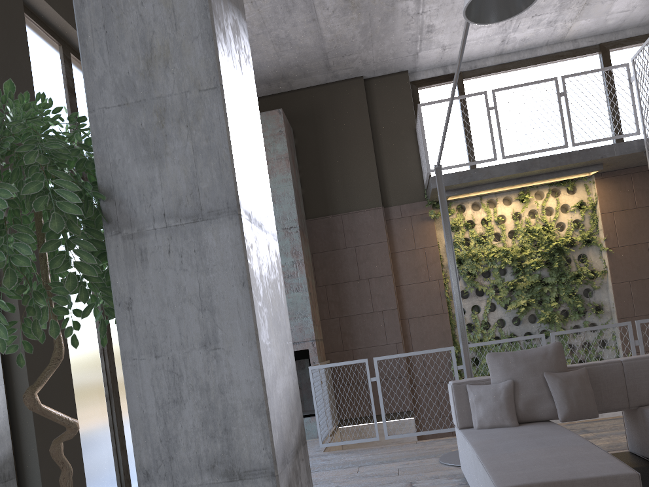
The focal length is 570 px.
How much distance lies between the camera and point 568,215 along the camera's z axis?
855cm

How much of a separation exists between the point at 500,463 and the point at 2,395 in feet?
7.97

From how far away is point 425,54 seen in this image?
8.68 meters

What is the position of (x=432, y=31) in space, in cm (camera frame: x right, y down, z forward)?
(142, -276, 811)

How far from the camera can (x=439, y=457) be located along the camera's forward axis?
5.28 m

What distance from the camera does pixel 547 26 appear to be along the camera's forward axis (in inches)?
333

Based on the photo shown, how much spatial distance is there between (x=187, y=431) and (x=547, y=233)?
25.9 ft

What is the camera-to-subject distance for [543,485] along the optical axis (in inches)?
101

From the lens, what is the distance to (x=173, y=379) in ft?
5.14

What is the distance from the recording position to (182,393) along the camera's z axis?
1559mm

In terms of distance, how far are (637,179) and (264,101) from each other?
18.1ft

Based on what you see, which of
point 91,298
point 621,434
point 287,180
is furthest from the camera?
point 287,180

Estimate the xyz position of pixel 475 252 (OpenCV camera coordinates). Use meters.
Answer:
(2.22, 0.14, 8.53)

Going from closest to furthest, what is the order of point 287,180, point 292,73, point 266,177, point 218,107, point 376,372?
point 218,107
point 266,177
point 376,372
point 287,180
point 292,73

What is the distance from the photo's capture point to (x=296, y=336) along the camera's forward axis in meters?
7.71

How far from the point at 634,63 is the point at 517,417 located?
18.4 ft

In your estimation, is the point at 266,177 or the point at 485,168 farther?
the point at 485,168

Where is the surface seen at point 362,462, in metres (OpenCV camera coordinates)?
(0.39, 2.19, 5.52)

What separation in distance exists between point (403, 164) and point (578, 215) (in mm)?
2645

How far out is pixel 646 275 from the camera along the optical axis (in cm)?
810

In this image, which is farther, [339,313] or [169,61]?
[339,313]

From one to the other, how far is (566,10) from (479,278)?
145 inches

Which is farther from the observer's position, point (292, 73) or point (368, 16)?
point (292, 73)
